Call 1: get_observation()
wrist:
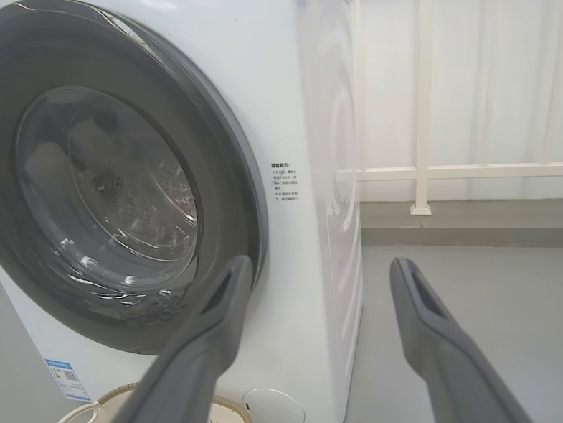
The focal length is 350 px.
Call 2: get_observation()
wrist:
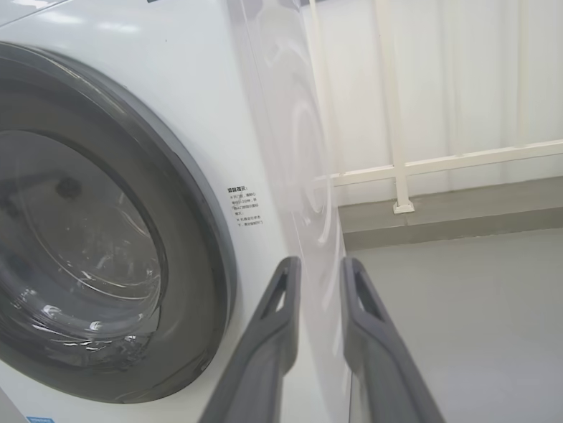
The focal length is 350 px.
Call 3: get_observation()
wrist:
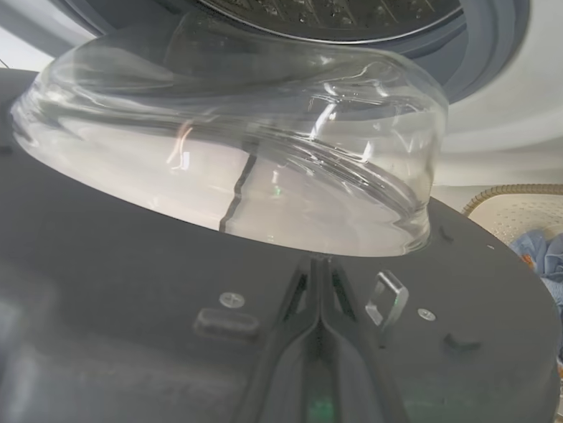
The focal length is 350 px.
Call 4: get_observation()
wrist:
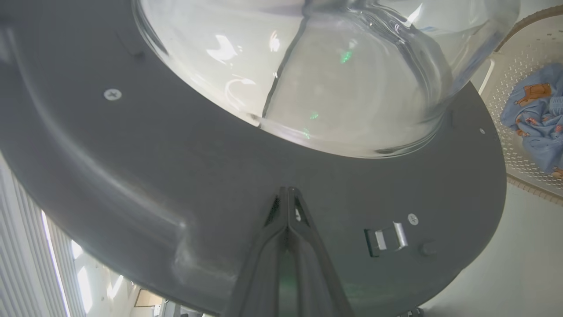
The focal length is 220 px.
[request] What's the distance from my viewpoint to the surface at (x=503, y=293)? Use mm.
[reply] ~391 mm.
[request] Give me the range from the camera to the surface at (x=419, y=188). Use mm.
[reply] ~146 mm.
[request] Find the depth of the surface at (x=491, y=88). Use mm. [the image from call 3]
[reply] ~299 mm.
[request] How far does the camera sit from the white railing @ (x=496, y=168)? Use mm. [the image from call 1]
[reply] ~1198 mm.
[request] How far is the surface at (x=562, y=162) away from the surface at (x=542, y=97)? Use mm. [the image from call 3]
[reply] ~134 mm.
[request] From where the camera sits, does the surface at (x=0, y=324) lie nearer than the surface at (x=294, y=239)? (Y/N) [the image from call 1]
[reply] N.
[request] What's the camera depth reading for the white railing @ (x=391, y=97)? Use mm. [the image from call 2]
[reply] ~1169 mm.
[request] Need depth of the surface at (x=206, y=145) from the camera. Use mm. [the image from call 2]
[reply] ~377 mm.
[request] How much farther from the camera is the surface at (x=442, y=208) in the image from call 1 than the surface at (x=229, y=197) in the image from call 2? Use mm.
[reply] 935 mm.
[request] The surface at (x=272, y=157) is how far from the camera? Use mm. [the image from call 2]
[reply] ~394 mm.
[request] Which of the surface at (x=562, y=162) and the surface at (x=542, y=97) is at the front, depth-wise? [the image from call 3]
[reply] The surface at (x=542, y=97).
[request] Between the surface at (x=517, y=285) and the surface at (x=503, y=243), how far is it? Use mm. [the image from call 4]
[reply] ~78 mm.
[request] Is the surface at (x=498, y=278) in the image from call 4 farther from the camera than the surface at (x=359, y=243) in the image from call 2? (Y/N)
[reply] N.
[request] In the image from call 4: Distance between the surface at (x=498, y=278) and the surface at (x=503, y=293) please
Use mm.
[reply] ~28 mm.
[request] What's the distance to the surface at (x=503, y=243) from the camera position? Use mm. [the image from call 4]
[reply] ~409 mm.
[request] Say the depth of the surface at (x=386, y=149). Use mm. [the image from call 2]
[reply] ~1289 mm.
